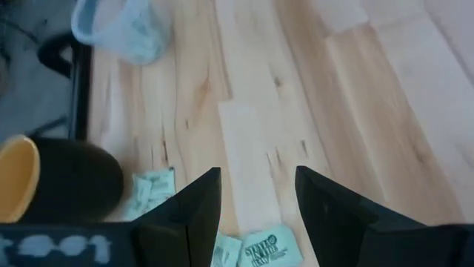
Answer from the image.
distance, fingertips to the yellow cup	26 centimeters.
